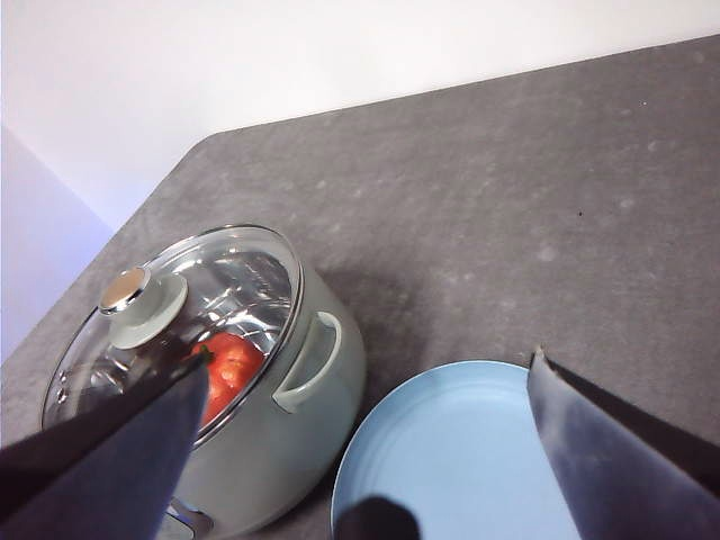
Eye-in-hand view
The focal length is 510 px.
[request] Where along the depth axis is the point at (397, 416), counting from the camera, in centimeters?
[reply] The depth is 41.4 centimeters.
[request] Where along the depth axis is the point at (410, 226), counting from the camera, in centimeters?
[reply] The depth is 58.3 centimeters.
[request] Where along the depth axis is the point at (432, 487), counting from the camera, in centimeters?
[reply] The depth is 37.5 centimeters.
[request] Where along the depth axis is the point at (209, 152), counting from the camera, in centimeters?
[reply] The depth is 98.9 centimeters.
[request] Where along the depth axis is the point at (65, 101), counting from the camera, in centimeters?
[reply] The depth is 112.2 centimeters.
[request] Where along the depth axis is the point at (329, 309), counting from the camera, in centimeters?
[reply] The depth is 39.6 centimeters.
